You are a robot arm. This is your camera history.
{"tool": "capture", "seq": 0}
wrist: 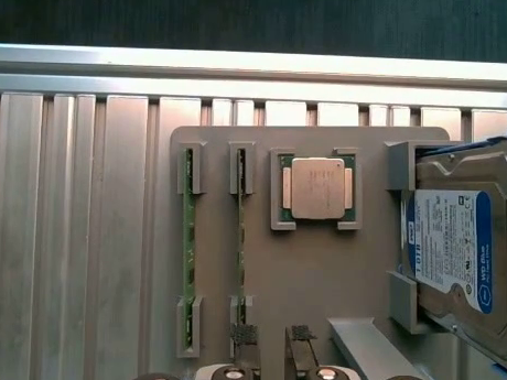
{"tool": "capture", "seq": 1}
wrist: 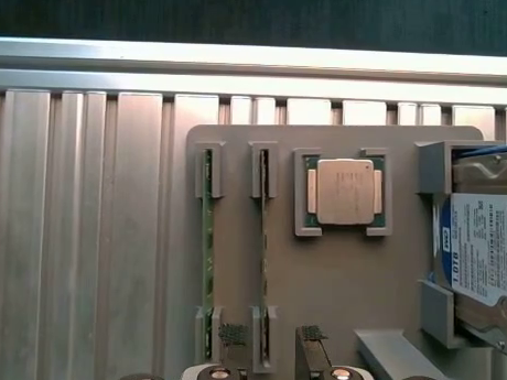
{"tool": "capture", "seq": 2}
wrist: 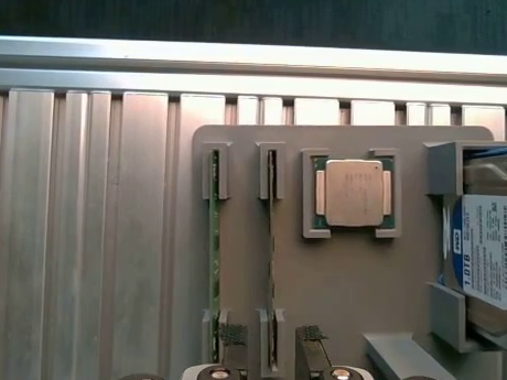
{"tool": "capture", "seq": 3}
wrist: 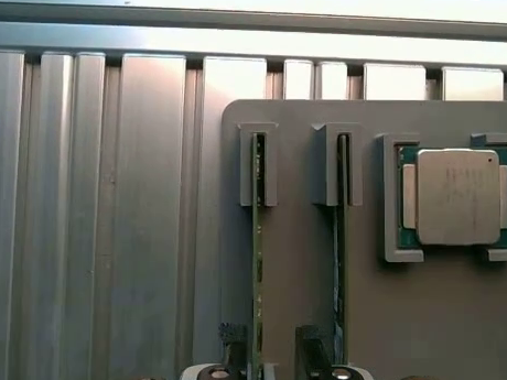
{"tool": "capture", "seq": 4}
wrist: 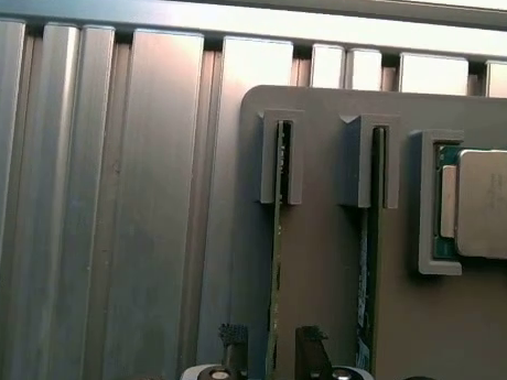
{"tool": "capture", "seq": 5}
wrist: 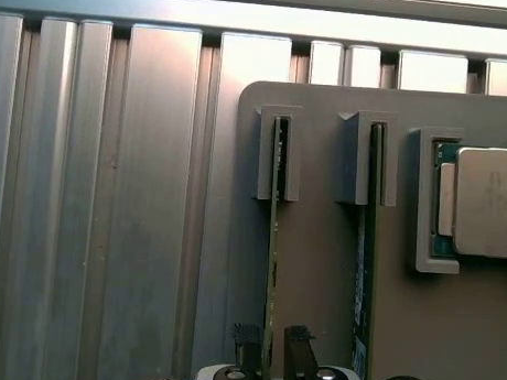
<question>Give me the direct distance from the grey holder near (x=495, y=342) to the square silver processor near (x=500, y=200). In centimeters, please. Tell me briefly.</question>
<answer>Estimated: 6.2 cm.</answer>
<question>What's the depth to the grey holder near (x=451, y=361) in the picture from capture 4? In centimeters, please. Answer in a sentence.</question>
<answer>The camera is 18.6 cm from the grey holder near (x=451, y=361) in the picture from capture 4.</answer>
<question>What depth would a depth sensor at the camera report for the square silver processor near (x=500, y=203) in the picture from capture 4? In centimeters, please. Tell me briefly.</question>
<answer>About 17.2 cm.</answer>
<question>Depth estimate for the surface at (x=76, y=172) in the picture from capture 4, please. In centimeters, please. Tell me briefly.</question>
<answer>Maybe 19.0 cm.</answer>
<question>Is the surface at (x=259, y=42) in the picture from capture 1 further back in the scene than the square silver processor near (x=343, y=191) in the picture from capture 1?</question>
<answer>Yes.</answer>
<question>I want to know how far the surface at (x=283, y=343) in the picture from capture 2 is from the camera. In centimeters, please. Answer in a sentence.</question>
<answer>The camera is 27.8 cm from the surface at (x=283, y=343) in the picture from capture 2.</answer>
